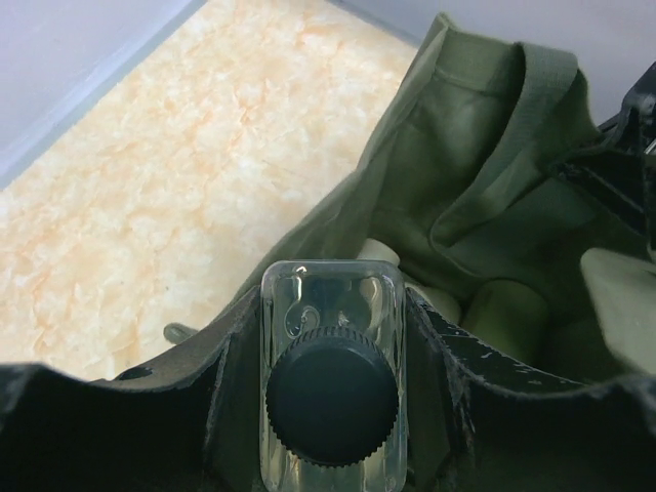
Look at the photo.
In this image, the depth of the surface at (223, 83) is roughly 543 mm.
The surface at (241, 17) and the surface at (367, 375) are 623 mm apart.
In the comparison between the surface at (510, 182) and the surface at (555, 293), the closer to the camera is the surface at (510, 182).
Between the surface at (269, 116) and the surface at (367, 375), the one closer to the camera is the surface at (367, 375).
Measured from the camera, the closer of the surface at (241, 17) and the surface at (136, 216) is the surface at (136, 216).
